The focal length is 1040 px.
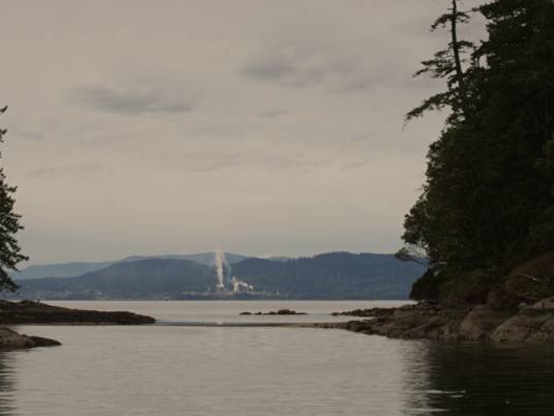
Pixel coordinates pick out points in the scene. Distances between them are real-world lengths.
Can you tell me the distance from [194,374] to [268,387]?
20.1 ft

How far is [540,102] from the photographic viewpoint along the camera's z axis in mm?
69722

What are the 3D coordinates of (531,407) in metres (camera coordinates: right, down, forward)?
(6.07, 4.75, 25.53)

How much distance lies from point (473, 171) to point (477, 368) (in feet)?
123

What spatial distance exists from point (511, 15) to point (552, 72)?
40.3 ft

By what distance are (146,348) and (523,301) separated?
23.3 m

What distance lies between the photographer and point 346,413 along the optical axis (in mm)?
25359

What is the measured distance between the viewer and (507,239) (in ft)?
251

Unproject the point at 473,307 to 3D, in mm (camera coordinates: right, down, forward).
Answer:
(12911, 6527, 69791)

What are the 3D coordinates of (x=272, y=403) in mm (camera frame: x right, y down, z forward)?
(-123, 5171, 27823)

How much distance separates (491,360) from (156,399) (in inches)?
725

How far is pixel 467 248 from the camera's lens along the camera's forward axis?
249 ft

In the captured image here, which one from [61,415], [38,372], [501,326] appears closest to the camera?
[61,415]

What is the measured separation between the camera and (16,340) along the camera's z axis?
54.6 metres

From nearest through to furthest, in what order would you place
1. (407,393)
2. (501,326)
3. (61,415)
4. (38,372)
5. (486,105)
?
(61,415), (407,393), (38,372), (501,326), (486,105)

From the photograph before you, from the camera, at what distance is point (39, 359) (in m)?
44.8

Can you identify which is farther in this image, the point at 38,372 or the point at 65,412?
the point at 38,372

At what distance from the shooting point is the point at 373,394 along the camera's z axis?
2997cm

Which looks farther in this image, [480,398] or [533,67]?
[533,67]

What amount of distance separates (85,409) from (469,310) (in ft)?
157

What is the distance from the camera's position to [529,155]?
6935 centimetres

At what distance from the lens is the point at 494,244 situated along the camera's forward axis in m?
74.6

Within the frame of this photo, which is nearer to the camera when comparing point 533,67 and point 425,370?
point 425,370
